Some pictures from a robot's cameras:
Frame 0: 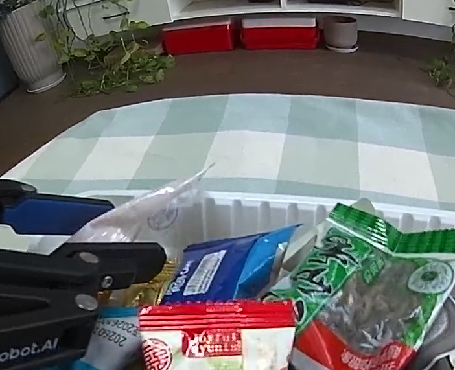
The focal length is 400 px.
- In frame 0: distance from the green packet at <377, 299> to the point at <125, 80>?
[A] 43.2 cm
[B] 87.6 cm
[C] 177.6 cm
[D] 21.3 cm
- C
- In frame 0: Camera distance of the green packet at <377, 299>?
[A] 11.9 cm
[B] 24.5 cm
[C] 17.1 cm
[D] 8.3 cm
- A
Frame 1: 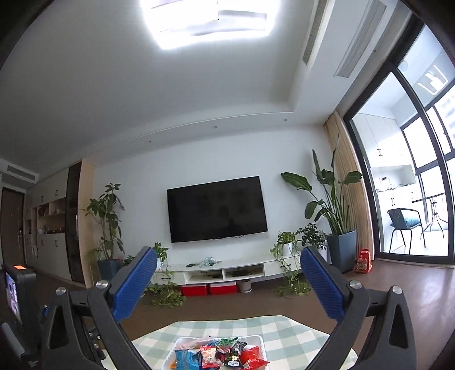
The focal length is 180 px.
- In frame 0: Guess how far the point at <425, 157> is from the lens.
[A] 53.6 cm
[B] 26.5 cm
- B
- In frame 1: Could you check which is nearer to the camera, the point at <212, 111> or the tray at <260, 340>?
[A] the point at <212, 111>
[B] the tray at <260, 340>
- B
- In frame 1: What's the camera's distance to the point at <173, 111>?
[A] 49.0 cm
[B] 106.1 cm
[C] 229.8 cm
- C
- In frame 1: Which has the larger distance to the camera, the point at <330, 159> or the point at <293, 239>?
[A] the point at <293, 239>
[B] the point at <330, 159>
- B
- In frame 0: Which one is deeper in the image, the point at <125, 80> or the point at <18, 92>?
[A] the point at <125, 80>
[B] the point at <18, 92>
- B
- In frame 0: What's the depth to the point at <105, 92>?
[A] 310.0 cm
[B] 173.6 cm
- B
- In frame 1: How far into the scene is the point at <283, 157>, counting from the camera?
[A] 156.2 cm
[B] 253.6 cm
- B
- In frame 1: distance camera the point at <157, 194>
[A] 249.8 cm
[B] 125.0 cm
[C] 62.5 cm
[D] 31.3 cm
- A
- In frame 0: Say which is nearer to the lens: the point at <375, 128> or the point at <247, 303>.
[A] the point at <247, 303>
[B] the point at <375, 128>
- A
